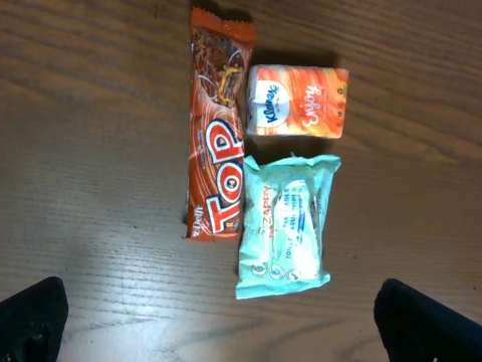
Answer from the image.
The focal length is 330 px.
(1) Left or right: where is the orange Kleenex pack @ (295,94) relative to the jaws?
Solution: Right.
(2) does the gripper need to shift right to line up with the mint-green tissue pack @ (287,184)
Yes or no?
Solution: Yes.
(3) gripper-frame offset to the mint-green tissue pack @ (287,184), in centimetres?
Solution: 5.4 centimetres to the right, 4.2 centimetres down and 15.7 centimetres forward.
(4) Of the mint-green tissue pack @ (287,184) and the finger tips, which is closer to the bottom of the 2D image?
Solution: The finger tips.
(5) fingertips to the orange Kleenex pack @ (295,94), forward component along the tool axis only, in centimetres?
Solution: 17.6 centimetres.
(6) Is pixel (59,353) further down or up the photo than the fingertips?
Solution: Down.
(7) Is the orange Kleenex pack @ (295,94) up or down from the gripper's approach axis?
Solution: Up.
